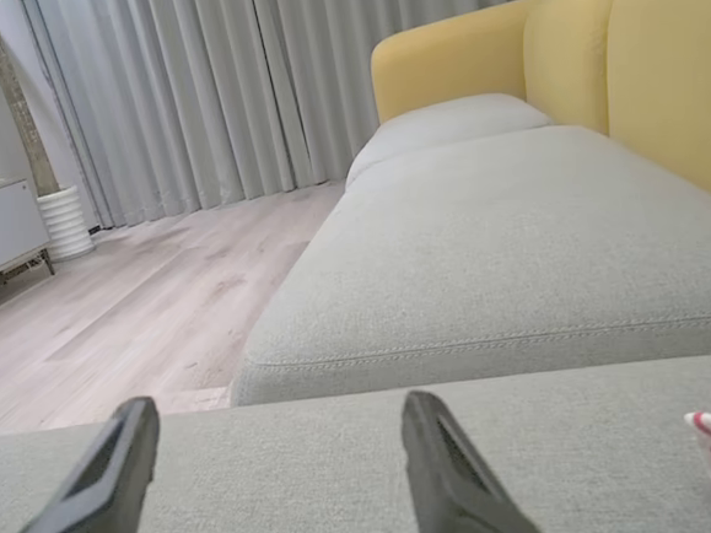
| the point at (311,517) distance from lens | 27.7 cm |
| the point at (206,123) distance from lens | 365.7 cm |
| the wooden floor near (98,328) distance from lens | 190.7 cm |
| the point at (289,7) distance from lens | 344.5 cm |
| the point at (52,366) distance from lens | 164.6 cm |
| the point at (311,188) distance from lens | 353.5 cm |
